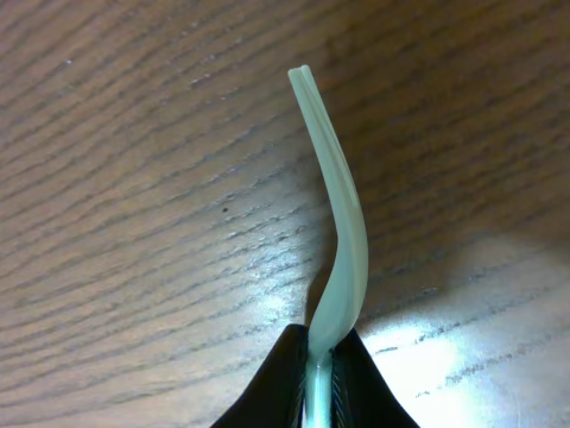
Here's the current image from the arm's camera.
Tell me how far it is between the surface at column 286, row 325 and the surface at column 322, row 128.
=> 53 millimeters
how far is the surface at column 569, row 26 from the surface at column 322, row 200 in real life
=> 58 millimeters
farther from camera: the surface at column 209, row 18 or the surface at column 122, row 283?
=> the surface at column 122, row 283
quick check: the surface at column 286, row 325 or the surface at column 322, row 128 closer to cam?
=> the surface at column 322, row 128
